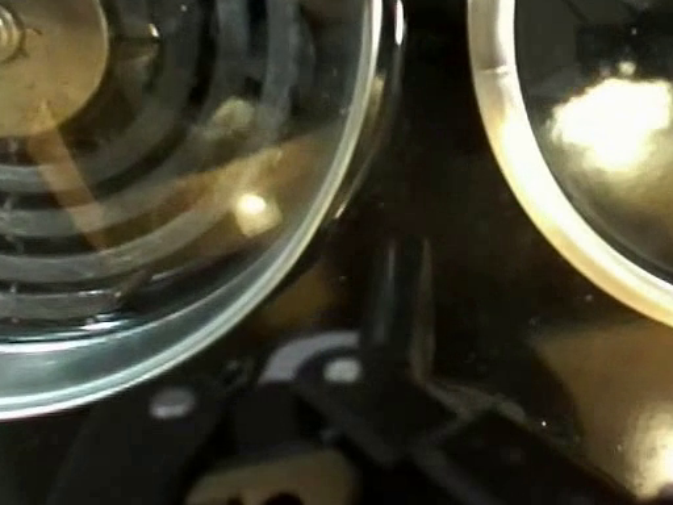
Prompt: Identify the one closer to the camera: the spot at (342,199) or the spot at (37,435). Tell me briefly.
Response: I'd say the spot at (342,199).

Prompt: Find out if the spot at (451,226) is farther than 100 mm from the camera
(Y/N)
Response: Y

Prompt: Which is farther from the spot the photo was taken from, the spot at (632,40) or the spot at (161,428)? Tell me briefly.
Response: The spot at (632,40) is more distant.

